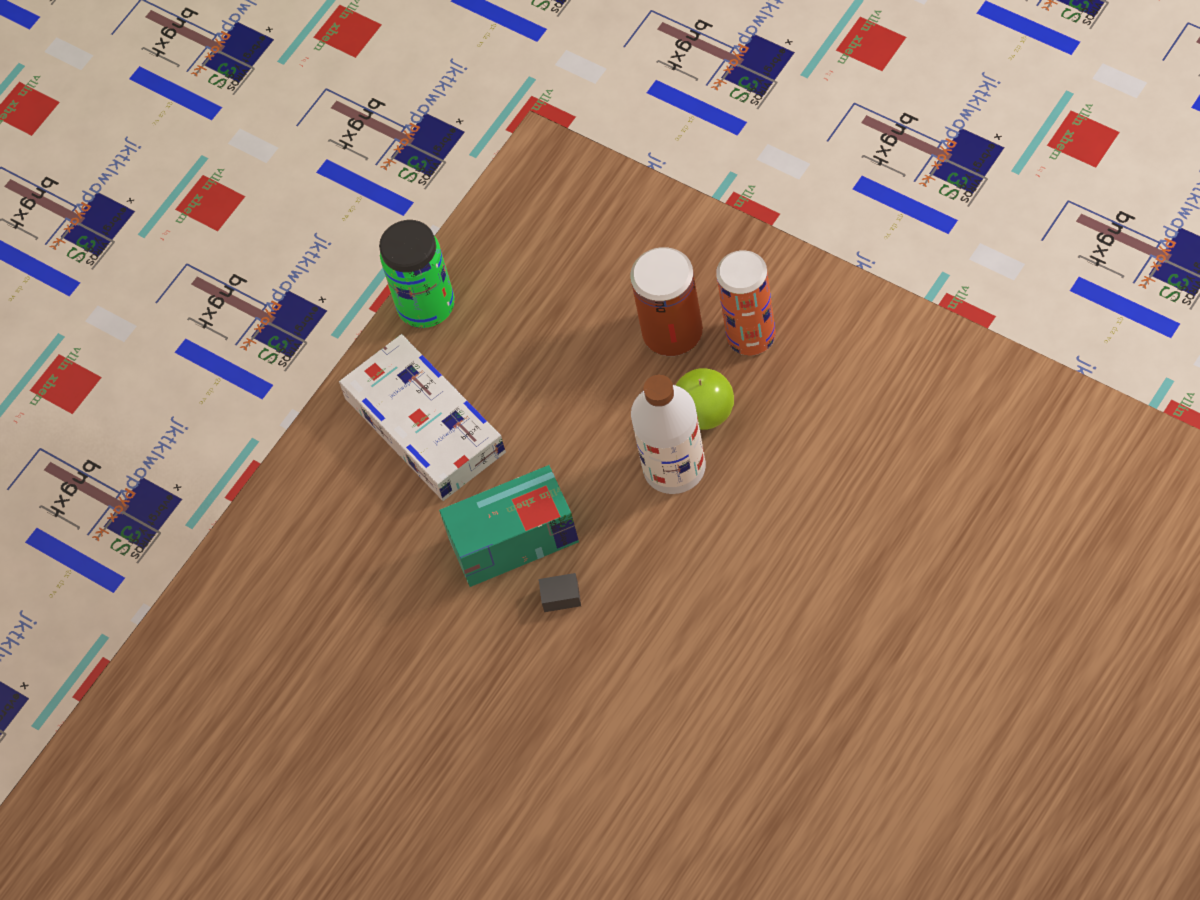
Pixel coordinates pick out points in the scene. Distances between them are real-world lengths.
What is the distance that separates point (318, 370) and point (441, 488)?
2.943 feet

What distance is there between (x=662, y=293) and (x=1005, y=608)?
0.483 metres

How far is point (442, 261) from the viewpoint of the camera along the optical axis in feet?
11.546

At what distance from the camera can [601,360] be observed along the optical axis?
3540 mm

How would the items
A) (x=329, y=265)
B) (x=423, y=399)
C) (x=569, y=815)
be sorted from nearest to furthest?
1. (x=569, y=815)
2. (x=423, y=399)
3. (x=329, y=265)

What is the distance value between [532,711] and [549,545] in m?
0.182

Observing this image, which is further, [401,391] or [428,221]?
[428,221]

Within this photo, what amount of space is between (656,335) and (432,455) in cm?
27.1

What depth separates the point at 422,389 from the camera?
3.503 meters

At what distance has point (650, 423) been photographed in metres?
3.344

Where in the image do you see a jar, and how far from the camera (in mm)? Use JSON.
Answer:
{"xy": [416, 273], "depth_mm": 3490}

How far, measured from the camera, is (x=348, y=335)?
433.9 cm

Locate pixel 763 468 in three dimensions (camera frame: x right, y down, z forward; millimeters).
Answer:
(172, 19, 3452)

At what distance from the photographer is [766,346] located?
138.22 inches

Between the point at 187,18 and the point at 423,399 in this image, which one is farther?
the point at 187,18

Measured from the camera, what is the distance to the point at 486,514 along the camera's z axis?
11.116 ft

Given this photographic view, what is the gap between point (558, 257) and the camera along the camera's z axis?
3.611m

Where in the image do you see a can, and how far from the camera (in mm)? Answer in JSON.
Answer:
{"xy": [746, 302], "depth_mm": 3423}

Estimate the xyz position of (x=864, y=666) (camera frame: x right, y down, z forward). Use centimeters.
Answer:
(26.8, 21.9, 332.6)
